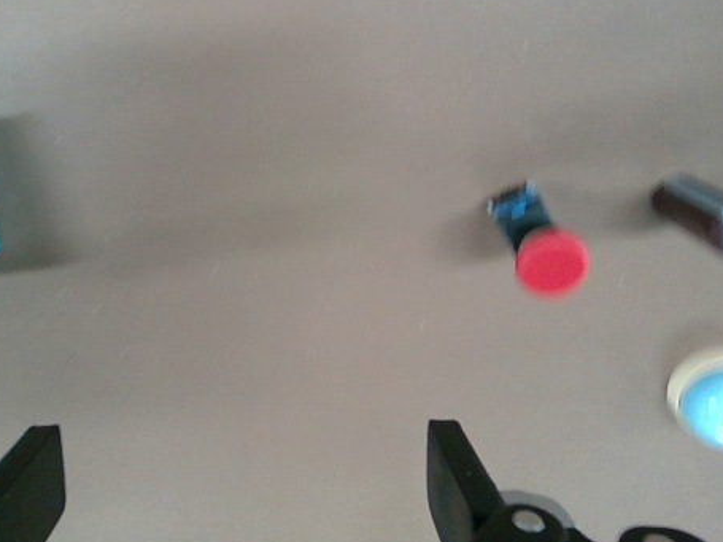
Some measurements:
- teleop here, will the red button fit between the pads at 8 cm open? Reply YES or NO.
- YES
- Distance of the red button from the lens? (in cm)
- Estimated at 32.8 cm.
